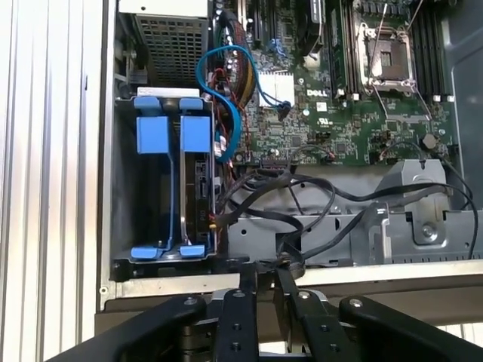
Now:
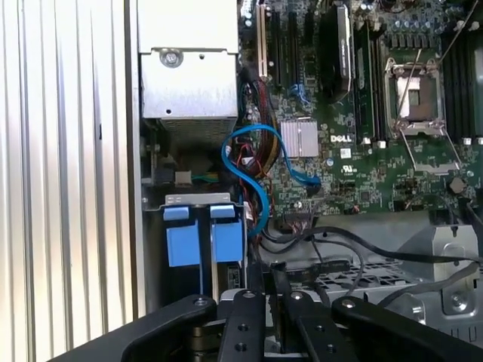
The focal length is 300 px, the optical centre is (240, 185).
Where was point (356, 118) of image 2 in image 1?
[331, 74]
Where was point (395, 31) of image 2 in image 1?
[366, 0]
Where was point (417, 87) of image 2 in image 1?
[389, 49]
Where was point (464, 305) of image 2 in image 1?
[434, 236]
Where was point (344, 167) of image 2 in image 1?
[320, 120]
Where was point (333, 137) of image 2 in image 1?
[309, 91]
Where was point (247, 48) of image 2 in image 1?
[229, 7]
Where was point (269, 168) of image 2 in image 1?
[245, 103]
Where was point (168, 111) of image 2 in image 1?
[143, 8]
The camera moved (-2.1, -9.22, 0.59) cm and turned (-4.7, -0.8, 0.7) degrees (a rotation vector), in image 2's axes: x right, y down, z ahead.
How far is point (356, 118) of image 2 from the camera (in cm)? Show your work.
In image 1: (331, 74)
Lens distortion: small
Corrected for the turn = (331, 74) rotated by (4.7, 0.8, -0.7) degrees = (337, 43)
Shift in y = 43 − 118 = -75 px
Pixels from centre = 43 − 185 = -142 px
Depth = (focal length × move down − pixels from centre × move ahead) / shift = (300 × (-9.22) − (-142) × 0.59) / (-75) = (-2766 − (-83.78)) / (-75) = -2682.22 / (-75) = 35.8 cm
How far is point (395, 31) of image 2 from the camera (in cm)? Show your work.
In image 1: (366, 0)
Lens distortion: small
Corrected for the turn = (366, 0) rotated by (4.7, 0.8, -0.7) degrees = (376, -39)
Shift in y = -39 − 31 = -70 px
Pixels from centre = -39 − 185 = -224 px
Depth = (focal length × move down − pixels from centre × move ahead) / shift = (300 × (-9.22) − (-224) × 0.59) / (-70) = (-2766 − (-132.16)) / (-70) = -2633.84 / (-70) = 37.6 cm
